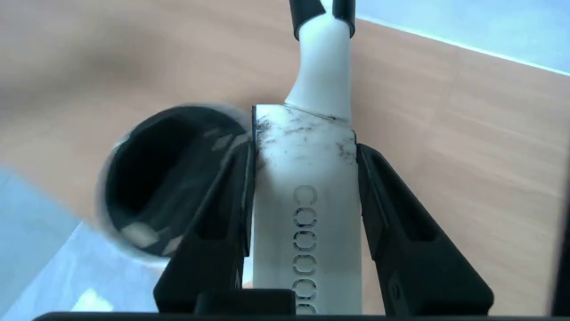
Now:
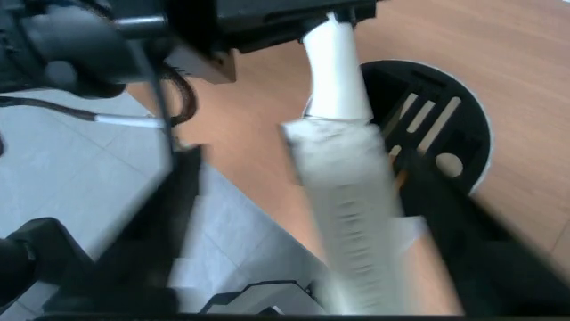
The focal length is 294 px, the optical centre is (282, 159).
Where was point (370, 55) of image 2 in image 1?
[236, 85]
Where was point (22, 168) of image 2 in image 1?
out of view
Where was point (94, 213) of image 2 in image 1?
out of view
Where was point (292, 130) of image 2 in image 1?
moved
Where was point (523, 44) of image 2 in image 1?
[362, 65]
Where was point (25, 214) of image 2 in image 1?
out of view
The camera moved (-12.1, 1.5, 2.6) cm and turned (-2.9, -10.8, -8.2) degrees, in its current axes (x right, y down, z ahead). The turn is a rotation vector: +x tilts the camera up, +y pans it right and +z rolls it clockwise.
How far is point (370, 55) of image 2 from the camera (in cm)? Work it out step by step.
In image 1: (236, 85)
Lens distortion: small
Corrected for the turn = (236, 85) rotated by (2.9, 10.8, 8.2) degrees = (303, 68)
Parallax in x = 303 − 370 = -67 px
Pixels from centre = 303 − 282 = 21 px
Depth = (focal length × move right − pixels from centre × move ahead) / parallax = (294 × (-12.1) − 21 × 2.6) / (-67) = (-3557.4 − 54.6) / (-67) = -3612 / (-67) = 53.9 cm
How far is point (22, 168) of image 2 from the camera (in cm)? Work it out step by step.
In image 1: out of view, so can't triangulate
Depth ≈ 143.6 cm
